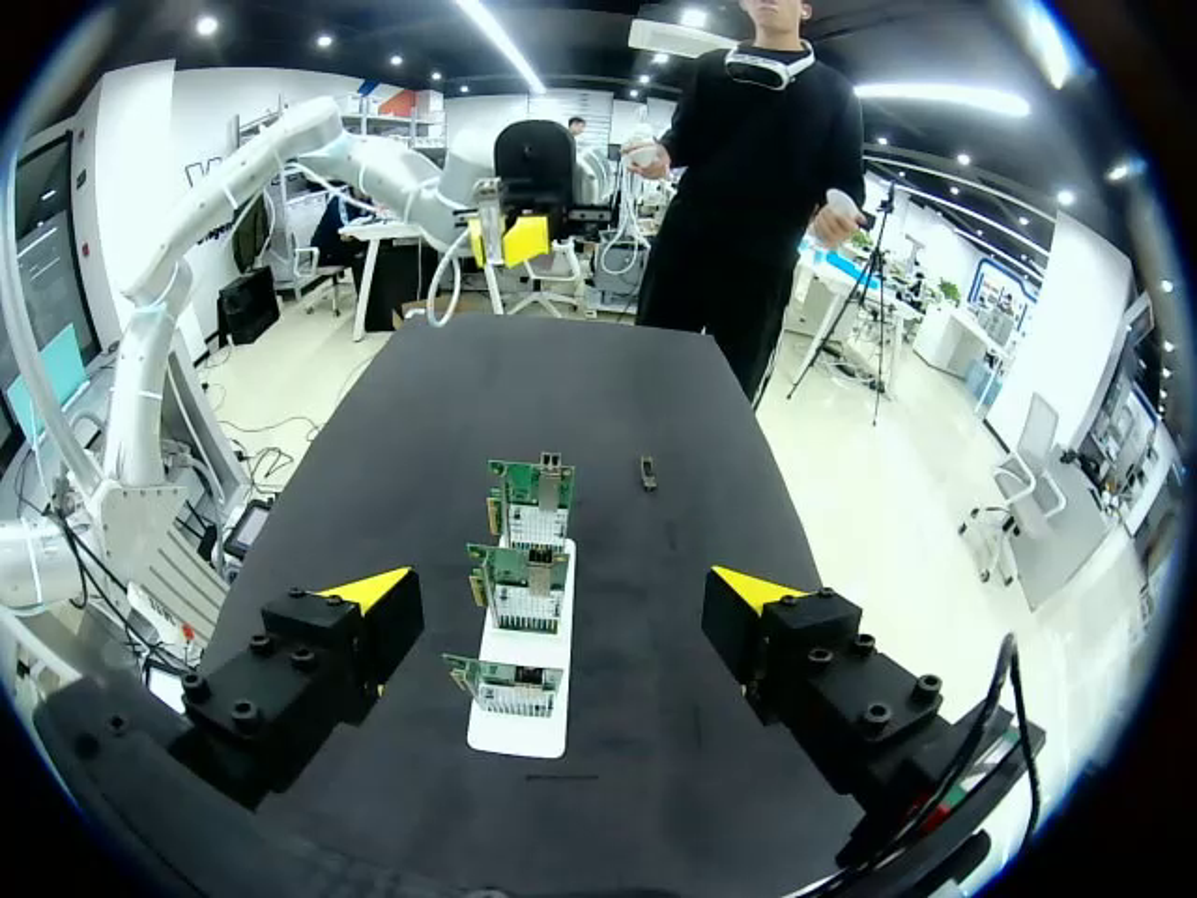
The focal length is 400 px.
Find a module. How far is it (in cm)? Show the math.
Pixel: (530, 504)
Endpoints: (489, 500), (573, 500)
Size in the image = 573 − 489 = 84 px
True size ≈ 6.9 cm
Distance = focal length × true size ÷ size in the image = 400 × 6.9 ÷ 84 = 32.9 cm
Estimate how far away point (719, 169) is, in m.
0.685
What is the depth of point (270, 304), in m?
2.417
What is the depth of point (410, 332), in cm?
74.8
